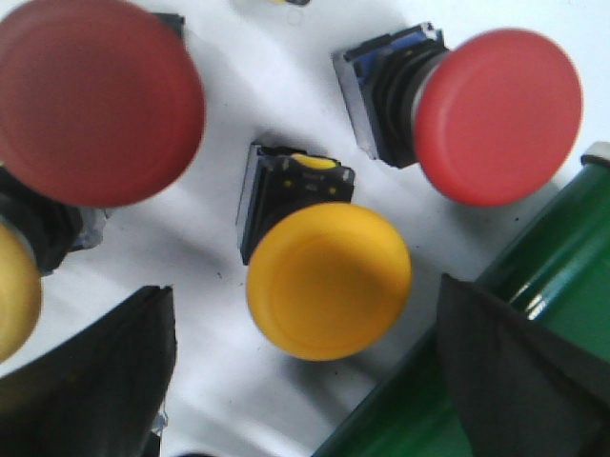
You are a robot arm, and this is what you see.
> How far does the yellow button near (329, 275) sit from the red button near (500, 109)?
0.051 meters
